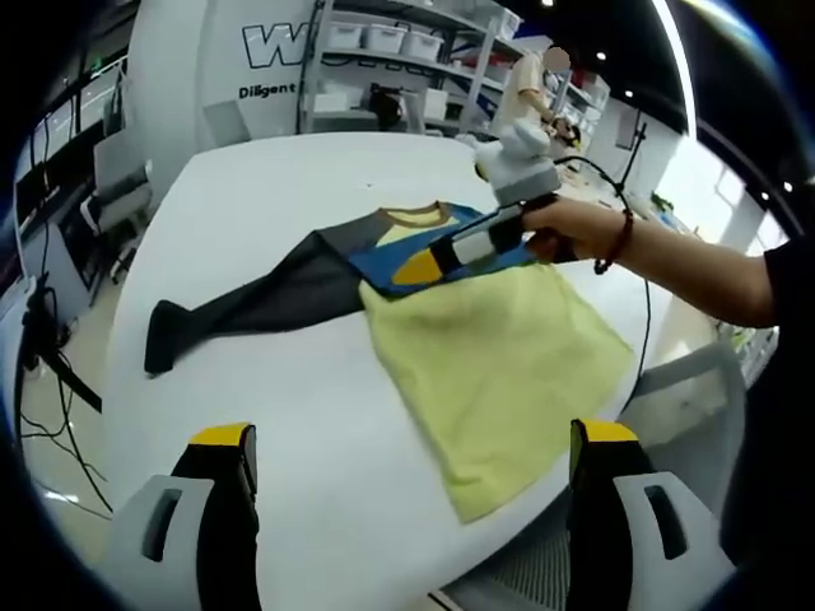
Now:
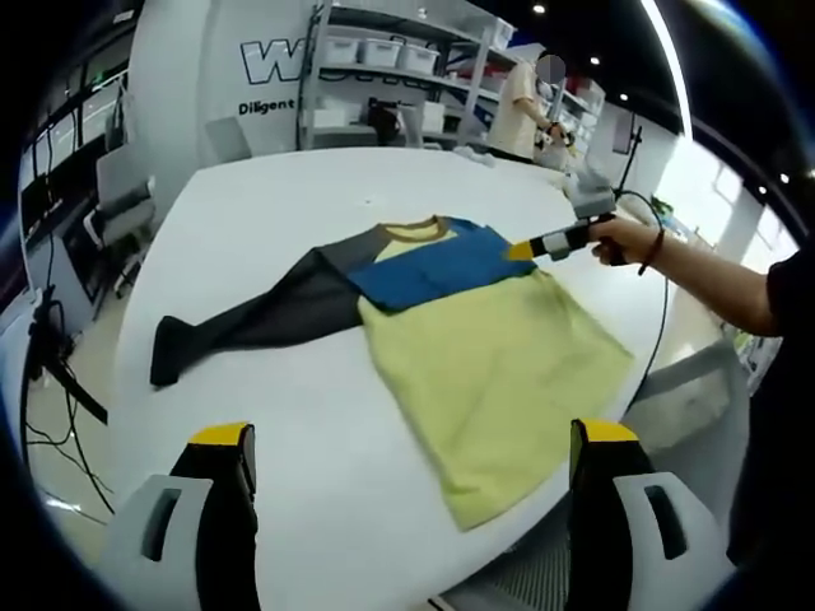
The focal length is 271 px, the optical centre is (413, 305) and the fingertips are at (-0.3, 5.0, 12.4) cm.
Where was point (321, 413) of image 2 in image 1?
[321, 400]
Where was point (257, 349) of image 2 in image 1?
[256, 334]
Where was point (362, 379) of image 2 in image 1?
[363, 367]
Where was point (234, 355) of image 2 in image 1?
[232, 341]
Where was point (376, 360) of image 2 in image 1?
[377, 347]
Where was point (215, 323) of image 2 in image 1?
[212, 308]
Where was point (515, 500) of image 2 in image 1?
[516, 493]
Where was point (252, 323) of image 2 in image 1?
[253, 307]
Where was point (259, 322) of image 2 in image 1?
[259, 306]
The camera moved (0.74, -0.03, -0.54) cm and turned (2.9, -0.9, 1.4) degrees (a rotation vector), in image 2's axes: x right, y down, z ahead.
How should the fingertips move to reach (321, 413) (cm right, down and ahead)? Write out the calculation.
In image 1: (321, 400)
Lens distortion: small
Without the rotation = (321, 400) rotated by (-2.9, 0.9, -1.4) degrees = (327, 417)
Parallax in x = 327 − 321 = 6 px, too small to triangulate
Depth by eye ≈ 21.4 cm
Right of the camera ≈ -8.1 cm
Down from the camera ≈ 9.4 cm
Offset = (right, down, depth) − fingertips = (-8.1, 9.4, 21.4) − (-0.3, 5.0, 12.4) = (-7.8, 4.4, 9.0) cm
Is that point where the fingertips would close? no
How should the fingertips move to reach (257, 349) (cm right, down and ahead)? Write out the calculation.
In image 1: (256, 334)
Lens distortion: too large to triangulate
Depth by eye ≈ 24.6 cm
Right of the camera ≈ -16.2 cm
Down from the camera ≈ 4.6 cm
Offset = (right, down, depth) − fingertips = (-16.2, 4.6, 24.6) − (-0.3, 5.0, 12.4) = (-15.9, -0.4, 12.2) cm
Is that point where the fingertips would close? no
